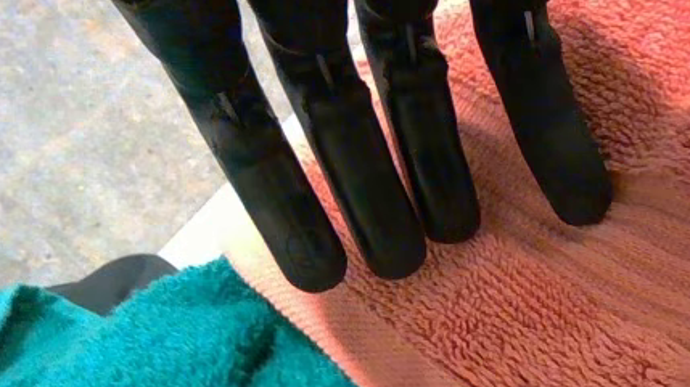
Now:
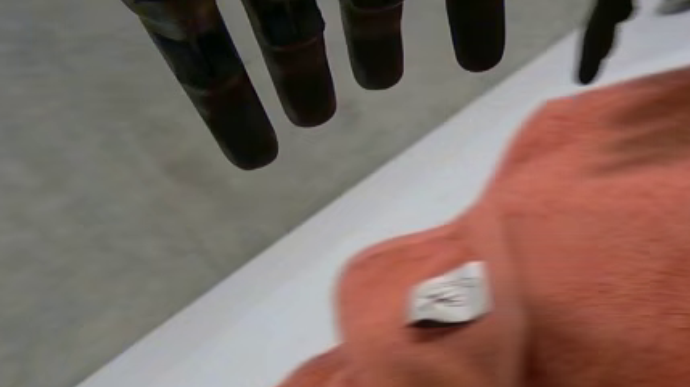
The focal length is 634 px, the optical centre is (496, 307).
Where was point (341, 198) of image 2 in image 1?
out of view
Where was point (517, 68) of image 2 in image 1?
out of view
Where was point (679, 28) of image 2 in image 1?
out of view
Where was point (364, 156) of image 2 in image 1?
out of view
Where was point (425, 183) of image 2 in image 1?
out of view
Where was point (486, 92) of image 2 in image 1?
out of view
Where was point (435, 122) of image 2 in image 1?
out of view
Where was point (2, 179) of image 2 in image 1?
out of view
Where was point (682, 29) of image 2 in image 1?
out of view
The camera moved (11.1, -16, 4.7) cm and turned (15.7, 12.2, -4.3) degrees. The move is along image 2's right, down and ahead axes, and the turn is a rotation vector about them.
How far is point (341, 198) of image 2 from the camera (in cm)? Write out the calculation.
In image 1: out of view, so can't triangulate
Estimated depth ≈ 70.7 cm
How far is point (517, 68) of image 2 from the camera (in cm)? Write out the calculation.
In image 1: out of view, so can't triangulate
Estimated depth ≈ 84.3 cm
